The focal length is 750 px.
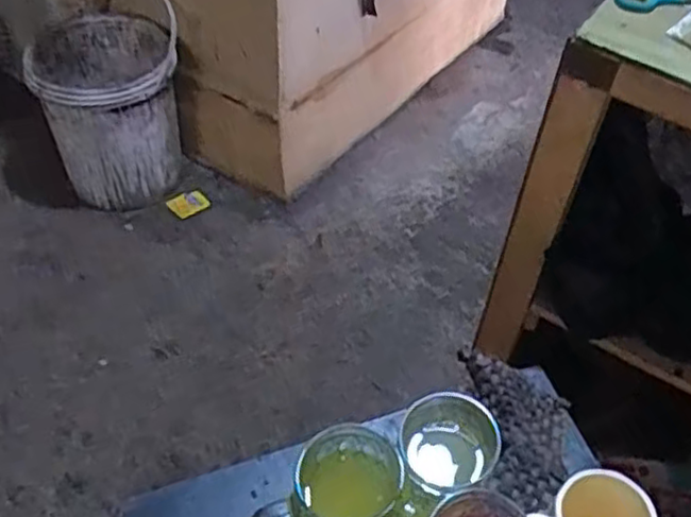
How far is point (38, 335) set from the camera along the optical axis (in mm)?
1499

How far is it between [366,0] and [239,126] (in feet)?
1.416

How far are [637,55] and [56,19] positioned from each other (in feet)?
4.808

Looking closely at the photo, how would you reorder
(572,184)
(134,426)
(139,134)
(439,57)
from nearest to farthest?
(572,184) → (134,426) → (139,134) → (439,57)

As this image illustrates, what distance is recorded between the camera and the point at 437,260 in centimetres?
173.5

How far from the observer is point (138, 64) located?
64.71 inches

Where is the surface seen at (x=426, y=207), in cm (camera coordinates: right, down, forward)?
(20.6, -13.2, 183.6)

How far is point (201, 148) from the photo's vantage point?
1770 millimetres

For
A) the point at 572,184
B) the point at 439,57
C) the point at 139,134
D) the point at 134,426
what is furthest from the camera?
the point at 439,57

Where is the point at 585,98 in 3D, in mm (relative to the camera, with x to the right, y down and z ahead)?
(205, -138, 611)

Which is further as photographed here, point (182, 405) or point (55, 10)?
point (55, 10)

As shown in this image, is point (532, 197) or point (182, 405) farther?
point (182, 405)

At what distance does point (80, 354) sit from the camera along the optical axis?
1.491 metres

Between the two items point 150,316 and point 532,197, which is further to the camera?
point 150,316

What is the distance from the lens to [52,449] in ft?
4.600

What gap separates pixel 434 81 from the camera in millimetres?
2279

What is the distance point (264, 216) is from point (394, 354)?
0.470 m

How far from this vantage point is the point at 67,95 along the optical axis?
1496mm

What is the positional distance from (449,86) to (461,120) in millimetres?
175

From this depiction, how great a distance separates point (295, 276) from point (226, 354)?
0.246m

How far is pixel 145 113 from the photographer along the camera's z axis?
156.1 centimetres

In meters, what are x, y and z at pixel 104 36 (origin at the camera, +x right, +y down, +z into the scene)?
(-0.504, -0.477, 1.611)

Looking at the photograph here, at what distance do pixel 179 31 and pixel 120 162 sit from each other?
32.2cm
